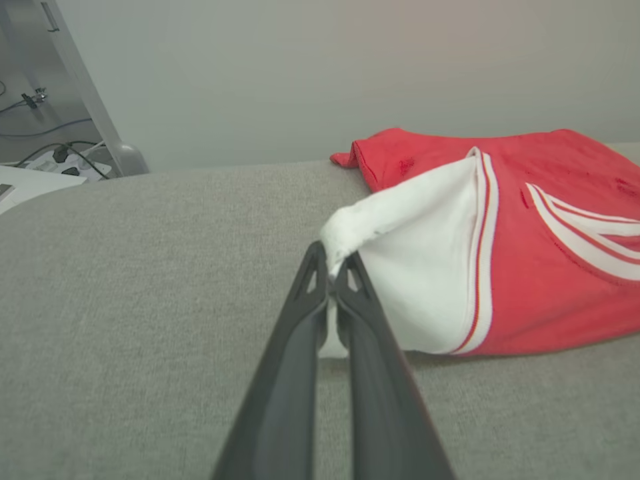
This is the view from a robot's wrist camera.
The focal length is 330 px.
The scene depth at the surface at (x=155, y=410) is 17.2 cm.
Along the camera's viewing axis, the surface at (x=132, y=133) is 51.9 cm out.
From the lens, the surface at (x=373, y=124) is about 53.2 cm away.
From where the picture was taken, the surface at (x=285, y=68) is about 45.3 cm away.
